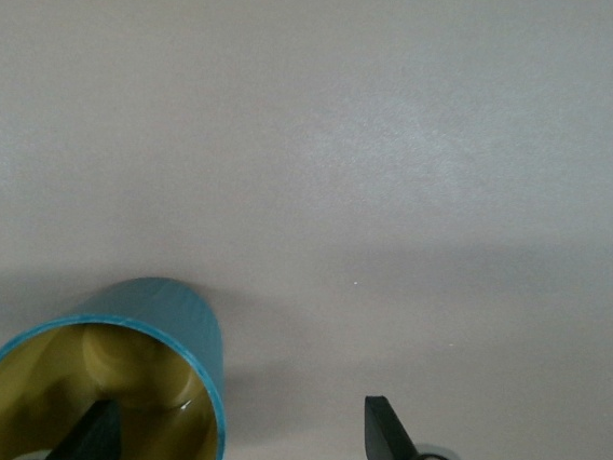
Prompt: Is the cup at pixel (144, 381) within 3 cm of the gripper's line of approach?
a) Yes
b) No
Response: b

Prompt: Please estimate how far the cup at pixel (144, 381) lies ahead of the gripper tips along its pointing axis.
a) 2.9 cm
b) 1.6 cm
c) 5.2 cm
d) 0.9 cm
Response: c

